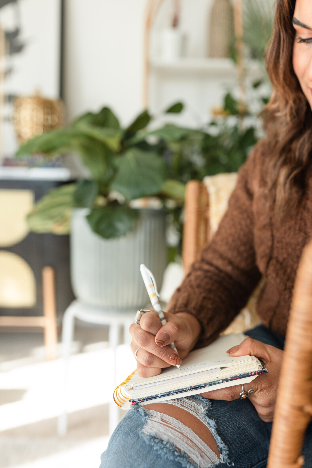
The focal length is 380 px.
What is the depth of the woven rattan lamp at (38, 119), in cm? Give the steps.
Edges: (12, 119), (63, 119)
Real size ≈ 23.9 cm
Size in the image = 63 - 12 = 51 px
Depth = focal length * real size / size in the image = 380 * 23.9 / 51 = 178.1 cm
